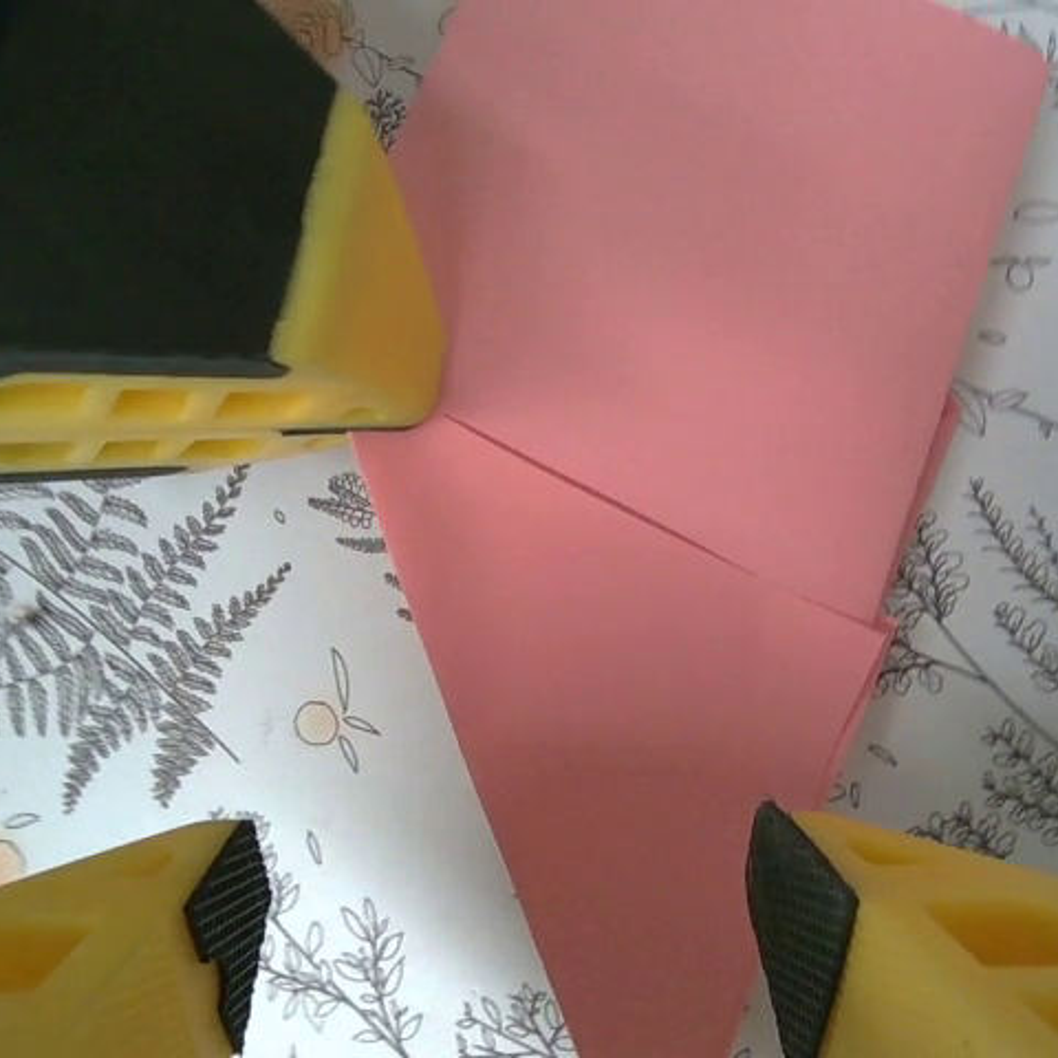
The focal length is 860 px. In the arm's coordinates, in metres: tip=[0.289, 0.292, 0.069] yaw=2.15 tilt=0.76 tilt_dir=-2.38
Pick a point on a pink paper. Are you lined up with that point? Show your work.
Pink paper: at (706, 219)
Going straight down, the gripper lands at: (557, 837)
Error right in the picture ≈ 0.031 m
Error up in the picture ≈ 0.099 m
Picture right, in the arm's axes = (cos(yaw), sin(yaw)) = (cos(2.15), sin(2.15)) = (-0.547, 0.837)
Picture up, in the arm's axes = (-sin(yaw), cos(yaw)) = (-0.837, -0.547)
Move = error right × picture right + error up × picture up = 0.031 × (-0.547, 0.837) + 0.099 × (-0.837, -0.547) = (-0.100, -0.028) m
Target = tip + move = (0.289, 0.292) + (-0.100, -0.028) = (0.189, 0.264) m
Distance to move = √((-0.100)² + (-0.028)²) = 0.104 m
Lined up (within 0.02 m)? 0.104 ≥ 0.02, so no
